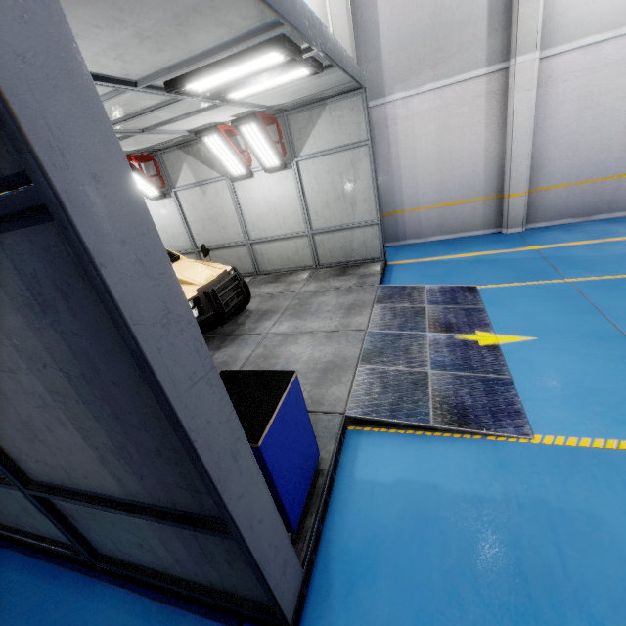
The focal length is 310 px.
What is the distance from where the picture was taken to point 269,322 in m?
6.67

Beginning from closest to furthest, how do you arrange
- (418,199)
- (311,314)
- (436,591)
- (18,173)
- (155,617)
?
1. (18,173)
2. (436,591)
3. (155,617)
4. (311,314)
5. (418,199)

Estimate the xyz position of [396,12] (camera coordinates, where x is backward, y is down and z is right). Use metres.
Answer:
(-7.62, -7.32, 2.04)

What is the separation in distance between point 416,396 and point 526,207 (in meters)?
7.64

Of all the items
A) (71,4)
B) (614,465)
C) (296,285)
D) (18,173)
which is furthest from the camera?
(296,285)

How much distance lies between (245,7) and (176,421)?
10.5ft

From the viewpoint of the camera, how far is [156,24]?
249 centimetres

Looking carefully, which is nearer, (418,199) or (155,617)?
(155,617)

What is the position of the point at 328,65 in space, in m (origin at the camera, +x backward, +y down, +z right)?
(-4.72, -3.74, 0.23)

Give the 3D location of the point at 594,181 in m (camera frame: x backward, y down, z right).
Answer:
(-8.09, -3.40, 7.27)

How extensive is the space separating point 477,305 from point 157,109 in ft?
20.4

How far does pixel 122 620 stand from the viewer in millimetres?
2625

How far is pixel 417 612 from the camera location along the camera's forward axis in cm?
228

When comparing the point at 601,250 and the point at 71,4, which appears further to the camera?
the point at 601,250

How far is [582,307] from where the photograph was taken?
5.11 meters

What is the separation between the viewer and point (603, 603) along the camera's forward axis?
2.12 meters

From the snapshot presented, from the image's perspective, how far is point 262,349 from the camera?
571cm

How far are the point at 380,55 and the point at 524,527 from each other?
10.1 m

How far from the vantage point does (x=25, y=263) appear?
1.22 metres

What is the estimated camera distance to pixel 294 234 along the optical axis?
8969mm

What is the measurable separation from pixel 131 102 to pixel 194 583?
18.1 feet

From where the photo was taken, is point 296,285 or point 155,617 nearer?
point 155,617

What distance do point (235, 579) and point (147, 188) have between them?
9.89m
